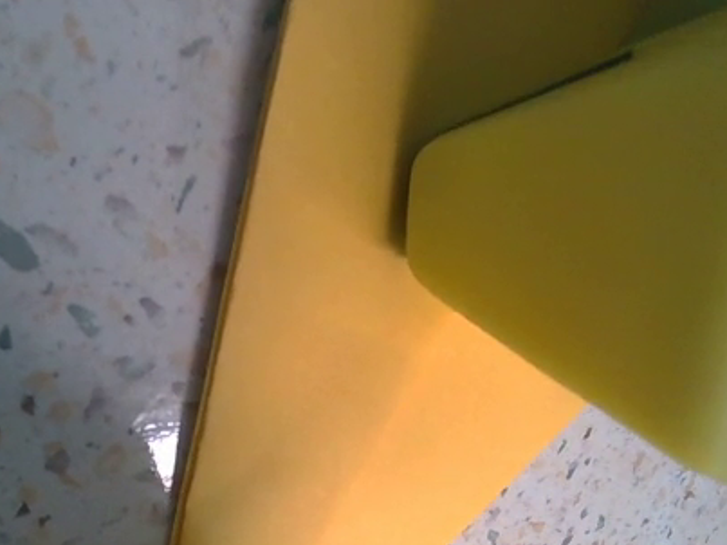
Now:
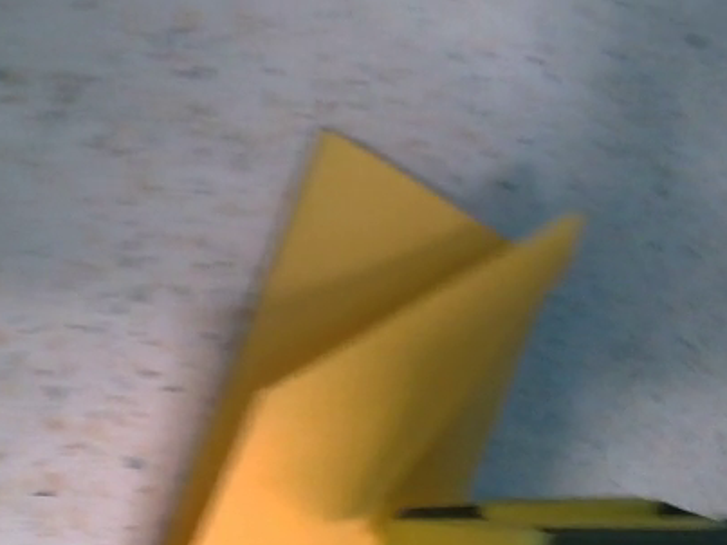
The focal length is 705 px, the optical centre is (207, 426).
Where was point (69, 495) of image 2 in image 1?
[4, 55]
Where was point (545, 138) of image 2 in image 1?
out of view
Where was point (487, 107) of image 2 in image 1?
out of view
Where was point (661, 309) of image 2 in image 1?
out of view
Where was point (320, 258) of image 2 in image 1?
out of view
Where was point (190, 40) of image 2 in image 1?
out of view
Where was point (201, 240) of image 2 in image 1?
out of view
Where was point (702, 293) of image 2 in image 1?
out of view
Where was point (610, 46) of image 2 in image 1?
out of view
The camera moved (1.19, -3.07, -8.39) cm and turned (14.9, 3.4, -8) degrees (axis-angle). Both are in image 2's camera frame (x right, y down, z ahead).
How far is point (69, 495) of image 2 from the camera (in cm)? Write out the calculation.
Same point in image 1: (4, 55)
Lens distortion: small
Without the rotation = (4, 55) rotated by (-14.9, -3.4, 8) degrees = (18, 236)
Shift in y = 236 - 495 = -259 px
Pixels from centre = 236 - 426 = -190 px
Depth = (focal length * move down - pixels from centre * move ahead) / shift = (705 * (-3.07) - (-190) * (-8.39)) / (-259) = (-2164.35 - 1594.1) / (-259) = -3758.45 / (-259) = 14.5 cm
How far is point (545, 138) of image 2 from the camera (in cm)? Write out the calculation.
Same point in image 1: out of view, so can't triangulate
Estimated depth: about 19.1 cm
